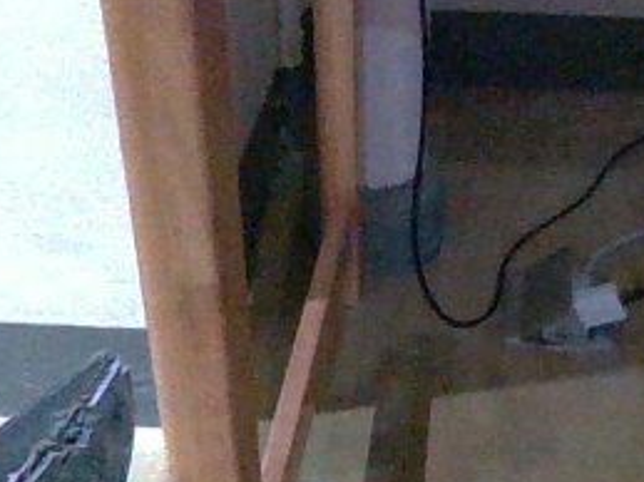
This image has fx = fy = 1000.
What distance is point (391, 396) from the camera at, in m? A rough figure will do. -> Around 0.97 m.
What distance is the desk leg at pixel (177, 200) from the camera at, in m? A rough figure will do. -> Around 0.41 m.
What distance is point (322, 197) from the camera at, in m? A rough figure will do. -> Around 0.95 m.
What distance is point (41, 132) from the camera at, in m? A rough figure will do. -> Around 0.75 m.
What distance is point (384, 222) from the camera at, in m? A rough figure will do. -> Around 1.02 m.
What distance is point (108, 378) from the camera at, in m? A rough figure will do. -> Around 0.10 m.
